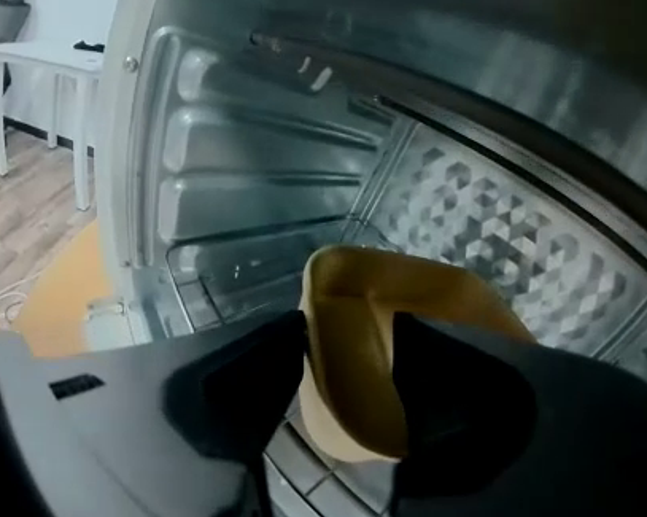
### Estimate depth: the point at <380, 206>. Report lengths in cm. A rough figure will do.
27 centimeters

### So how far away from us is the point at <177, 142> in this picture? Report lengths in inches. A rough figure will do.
4 inches

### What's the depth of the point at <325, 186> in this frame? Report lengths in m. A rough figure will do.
0.21 meters

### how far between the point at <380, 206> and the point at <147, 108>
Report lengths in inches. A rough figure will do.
9 inches

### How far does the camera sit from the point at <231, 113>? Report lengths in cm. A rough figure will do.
11 centimeters

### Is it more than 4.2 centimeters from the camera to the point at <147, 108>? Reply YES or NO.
YES

